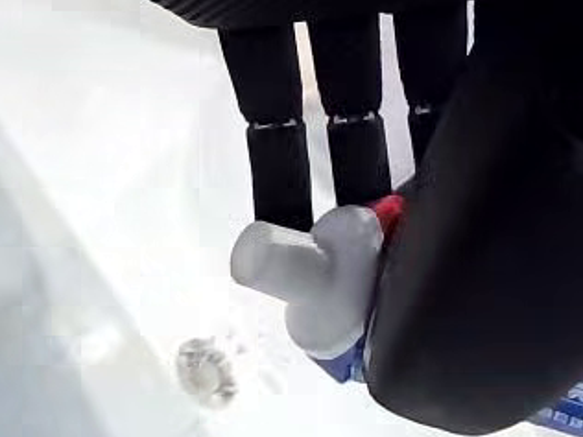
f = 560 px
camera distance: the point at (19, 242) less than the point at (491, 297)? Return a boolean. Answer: False
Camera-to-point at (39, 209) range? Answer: It's roughly 9.8 in from the lens.
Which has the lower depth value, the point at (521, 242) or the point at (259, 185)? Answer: The point at (521, 242) is nearer.
